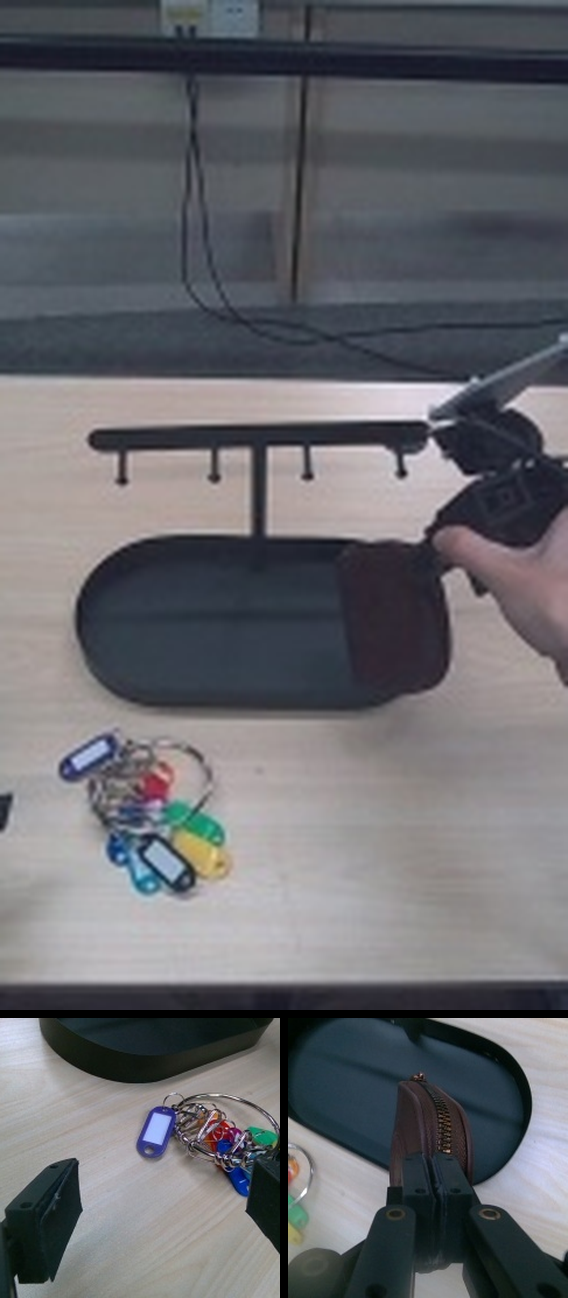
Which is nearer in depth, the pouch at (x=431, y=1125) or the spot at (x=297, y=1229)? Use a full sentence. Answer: For the pouch at (x=431, y=1125) versus the spot at (x=297, y=1229), closer to the camera is the pouch at (x=431, y=1125).
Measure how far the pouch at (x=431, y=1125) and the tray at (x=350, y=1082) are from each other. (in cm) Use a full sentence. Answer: The direct distance between the pouch at (x=431, y=1125) and the tray at (x=350, y=1082) works out to 19.2 centimeters.
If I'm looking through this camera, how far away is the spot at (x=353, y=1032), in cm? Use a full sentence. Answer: The distance from the camera to the spot at (x=353, y=1032) comes out to 29.2 centimeters.
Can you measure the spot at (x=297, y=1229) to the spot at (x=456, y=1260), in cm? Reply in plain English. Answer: Straight-line distance, the spot at (x=297, y=1229) to the spot at (x=456, y=1260): 26.6 centimeters.
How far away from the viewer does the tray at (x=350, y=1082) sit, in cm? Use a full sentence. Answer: In this image, the depth of the tray at (x=350, y=1082) is roughly 28.9 centimeters.
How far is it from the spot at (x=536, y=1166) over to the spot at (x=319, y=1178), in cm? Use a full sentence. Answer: The real-world distance between the spot at (x=536, y=1166) and the spot at (x=319, y=1178) is approximately 23.6 centimeters.
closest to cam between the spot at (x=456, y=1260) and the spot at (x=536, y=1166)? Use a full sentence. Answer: Weighing the spot at (x=456, y=1260) against the spot at (x=536, y=1166) for camera distance, the nearer is the spot at (x=456, y=1260).
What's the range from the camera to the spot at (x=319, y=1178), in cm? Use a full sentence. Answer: The spot at (x=319, y=1178) has a depth from the camera of 29.0 centimeters.
